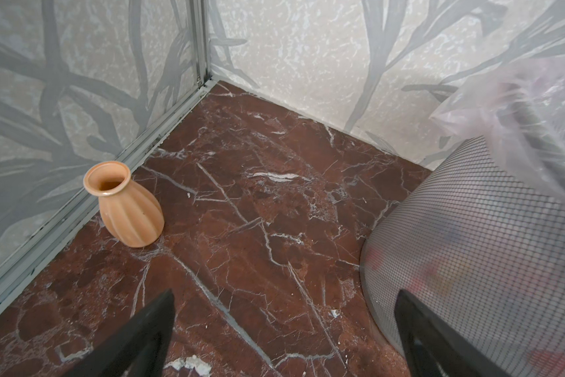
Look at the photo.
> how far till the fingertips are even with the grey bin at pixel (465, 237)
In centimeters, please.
~8.4 centimeters.
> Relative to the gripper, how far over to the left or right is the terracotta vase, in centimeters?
16.6 centimeters left.
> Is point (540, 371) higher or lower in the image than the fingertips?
Lower.
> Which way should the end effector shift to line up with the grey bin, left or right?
Right.
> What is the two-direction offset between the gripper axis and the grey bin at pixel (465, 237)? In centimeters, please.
15.6 centimeters right, then 3.9 centimeters down.
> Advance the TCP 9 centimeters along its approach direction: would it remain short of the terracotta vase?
Yes.
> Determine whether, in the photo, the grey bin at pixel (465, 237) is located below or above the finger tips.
Above.
